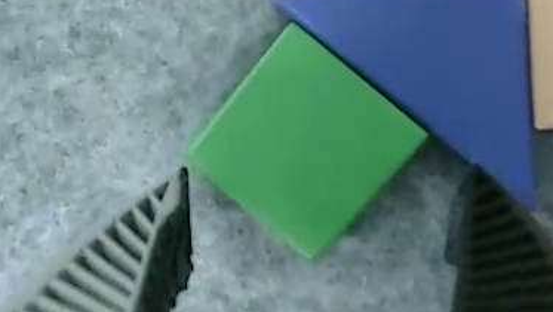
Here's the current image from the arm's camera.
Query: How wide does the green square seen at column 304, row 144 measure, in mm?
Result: Approximately 35 mm
